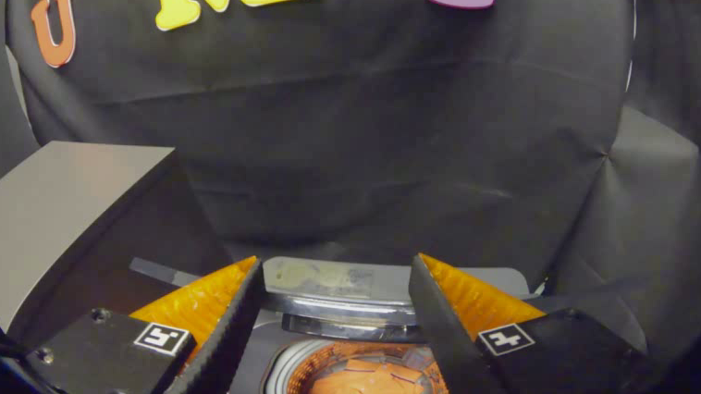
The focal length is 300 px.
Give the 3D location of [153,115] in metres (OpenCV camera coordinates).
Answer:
(-0.385, -0.165, 0.467)

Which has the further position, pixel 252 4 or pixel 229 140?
pixel 229 140

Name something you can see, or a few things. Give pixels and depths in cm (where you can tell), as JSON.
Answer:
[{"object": "top-loading washing machine", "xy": [335, 283]}, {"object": "small square marker", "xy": [162, 338], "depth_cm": 6.6}, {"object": "grey panel", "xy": [57, 218]}]

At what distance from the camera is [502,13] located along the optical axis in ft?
0.979

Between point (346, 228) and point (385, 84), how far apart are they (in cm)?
32.4

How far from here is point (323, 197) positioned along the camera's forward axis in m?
0.546

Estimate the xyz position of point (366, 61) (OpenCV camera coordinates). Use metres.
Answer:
(0.024, -0.218, 0.382)

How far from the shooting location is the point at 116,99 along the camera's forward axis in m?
0.445

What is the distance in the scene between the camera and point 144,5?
1.016 feet

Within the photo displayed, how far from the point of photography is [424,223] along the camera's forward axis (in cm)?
54.9

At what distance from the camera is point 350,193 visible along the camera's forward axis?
53.4 centimetres

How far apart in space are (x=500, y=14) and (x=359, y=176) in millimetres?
378

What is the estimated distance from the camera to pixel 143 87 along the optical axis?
0.426m

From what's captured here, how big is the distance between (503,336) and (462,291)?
45 millimetres

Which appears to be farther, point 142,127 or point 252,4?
point 142,127

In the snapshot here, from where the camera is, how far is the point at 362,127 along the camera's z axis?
1.486 ft

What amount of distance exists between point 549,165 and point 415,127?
0.837 ft
